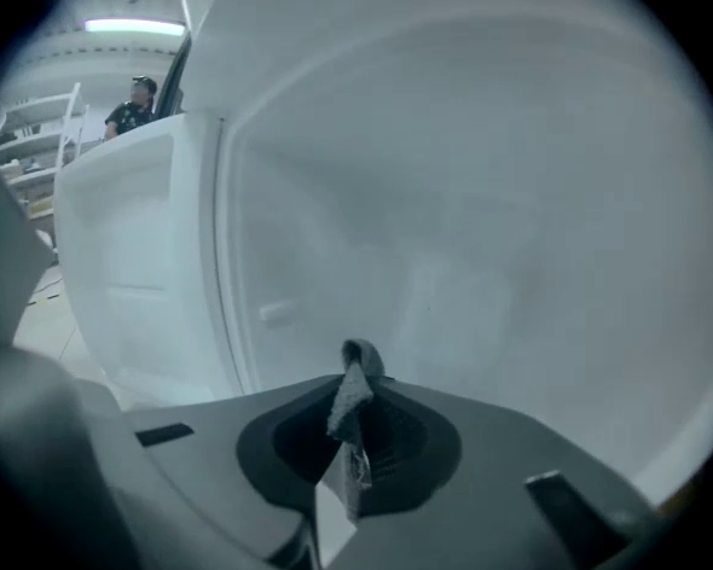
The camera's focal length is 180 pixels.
<question>When you look at this picture and think about how far things are from the camera, which would you say is nearer, the surface at 409,406 or the surface at 357,377? Answer in a sentence.</question>
<answer>Comparing how far the surface at 409,406 and the surface at 357,377 are from the camera, the nearer is the surface at 409,406.</answer>
<question>Check whether the distance from the camera to the surface at 407,409 exceeds 14 centimeters.</question>
<answer>Nope.</answer>
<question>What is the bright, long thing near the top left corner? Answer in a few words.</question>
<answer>a ceiling light</answer>
<question>I'd like the distance from the camera to the cloth at 353,384. Report lengths in centimeters. Answer in a sentence.</question>
<answer>The range from the camera to the cloth at 353,384 is 9.3 centimeters.</answer>
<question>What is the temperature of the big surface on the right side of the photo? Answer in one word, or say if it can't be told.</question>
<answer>Unknown</answer>
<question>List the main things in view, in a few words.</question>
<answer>gripper, grey cloth, white panels, person, shelves, ceiling light</answer>
